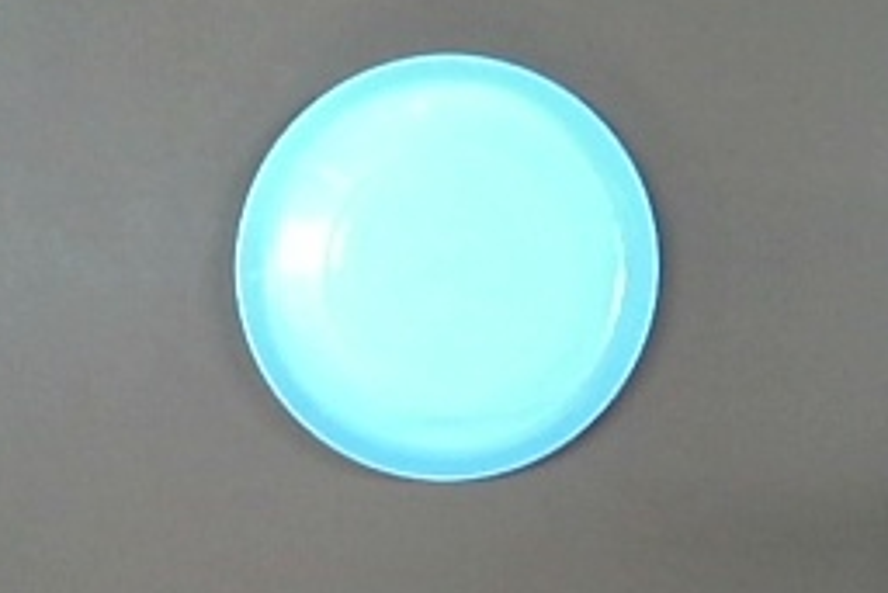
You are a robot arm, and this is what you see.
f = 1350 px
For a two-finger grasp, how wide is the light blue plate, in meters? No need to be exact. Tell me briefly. The width of the light blue plate is 0.19m.
